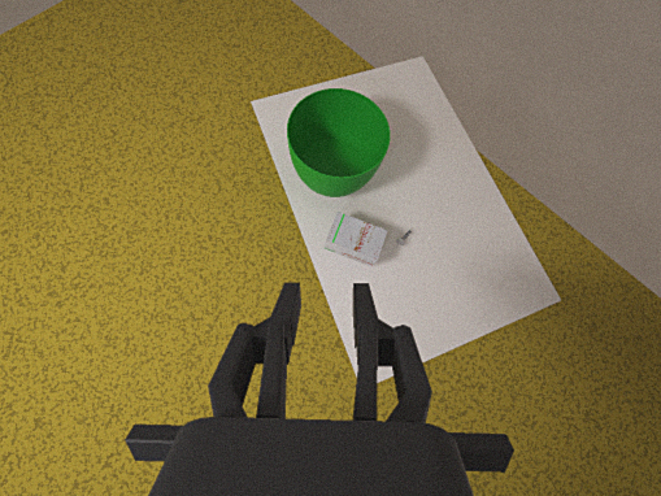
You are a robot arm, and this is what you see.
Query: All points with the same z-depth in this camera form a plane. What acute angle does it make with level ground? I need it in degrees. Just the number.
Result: 16
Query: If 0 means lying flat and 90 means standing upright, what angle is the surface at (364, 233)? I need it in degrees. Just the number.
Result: 0
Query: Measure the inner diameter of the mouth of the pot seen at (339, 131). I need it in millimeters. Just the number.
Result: 122
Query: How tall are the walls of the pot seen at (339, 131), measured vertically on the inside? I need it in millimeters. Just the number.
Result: 83
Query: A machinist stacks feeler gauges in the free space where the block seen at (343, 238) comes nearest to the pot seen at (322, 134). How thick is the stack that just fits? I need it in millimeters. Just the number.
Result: 25
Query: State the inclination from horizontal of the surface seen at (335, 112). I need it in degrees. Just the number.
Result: 83
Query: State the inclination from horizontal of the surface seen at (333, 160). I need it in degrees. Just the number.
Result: 0
